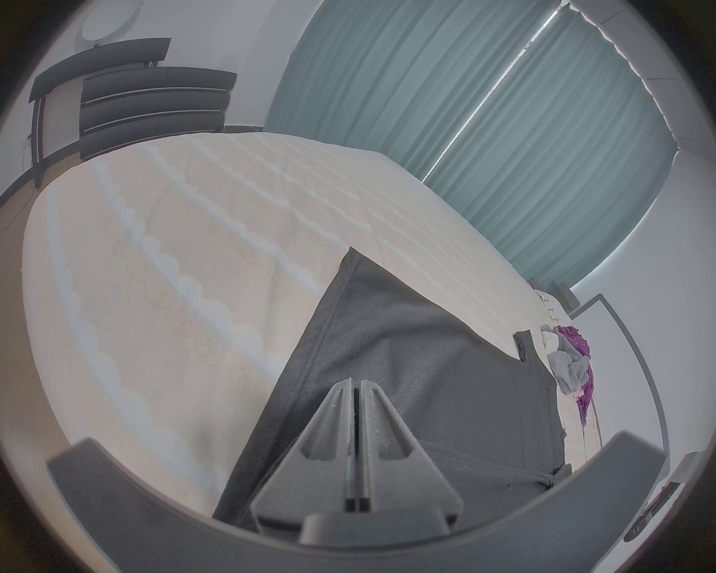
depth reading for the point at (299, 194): 25.6 cm
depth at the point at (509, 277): 75.0 cm
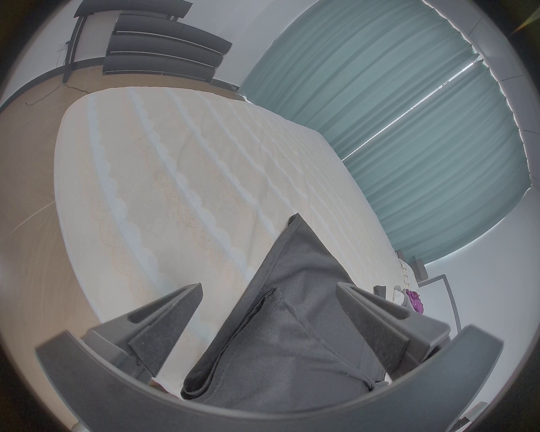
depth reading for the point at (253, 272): 16.7 cm
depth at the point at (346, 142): 131.0 cm
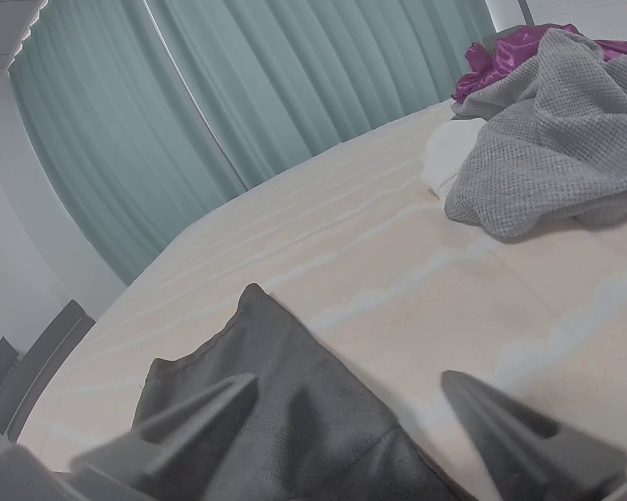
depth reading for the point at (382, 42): 99.9 cm
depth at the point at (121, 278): 200.6 cm
